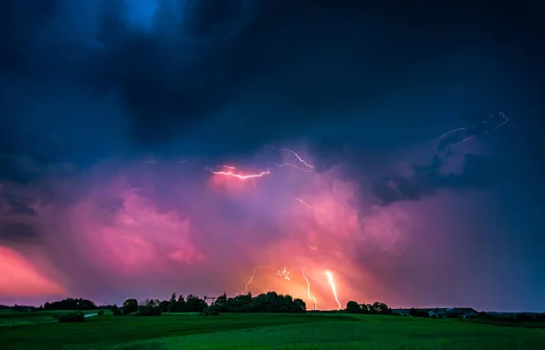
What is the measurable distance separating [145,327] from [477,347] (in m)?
52.5

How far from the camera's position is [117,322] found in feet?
261

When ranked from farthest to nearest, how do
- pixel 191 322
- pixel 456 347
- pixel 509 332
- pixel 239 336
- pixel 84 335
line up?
pixel 191 322 > pixel 84 335 > pixel 239 336 > pixel 509 332 > pixel 456 347

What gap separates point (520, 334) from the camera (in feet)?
97.3

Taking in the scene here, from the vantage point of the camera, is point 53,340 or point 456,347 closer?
point 456,347

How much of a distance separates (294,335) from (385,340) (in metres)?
11.8

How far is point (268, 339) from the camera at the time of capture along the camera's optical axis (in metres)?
34.6

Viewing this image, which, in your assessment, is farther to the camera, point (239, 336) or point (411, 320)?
point (411, 320)

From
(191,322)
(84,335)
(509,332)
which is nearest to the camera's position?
(509,332)

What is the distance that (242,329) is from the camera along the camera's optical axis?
51.9 m

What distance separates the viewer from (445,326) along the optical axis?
4416cm

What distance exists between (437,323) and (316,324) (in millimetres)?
17533

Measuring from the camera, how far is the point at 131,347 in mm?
33969

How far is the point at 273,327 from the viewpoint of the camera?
51.2m

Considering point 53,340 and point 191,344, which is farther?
point 53,340

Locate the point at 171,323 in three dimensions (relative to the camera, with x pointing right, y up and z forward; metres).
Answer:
(-20.08, -29.36, 72.12)

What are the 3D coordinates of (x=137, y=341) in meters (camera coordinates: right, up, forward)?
(-14.30, -17.62, 38.56)

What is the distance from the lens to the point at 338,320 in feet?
230

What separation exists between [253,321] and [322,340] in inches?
1814

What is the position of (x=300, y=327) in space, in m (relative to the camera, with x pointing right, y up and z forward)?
(3.68, -20.24, 48.25)

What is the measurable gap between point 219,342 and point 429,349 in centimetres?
1889

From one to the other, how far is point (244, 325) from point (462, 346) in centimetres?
4315

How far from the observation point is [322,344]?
1110 inches
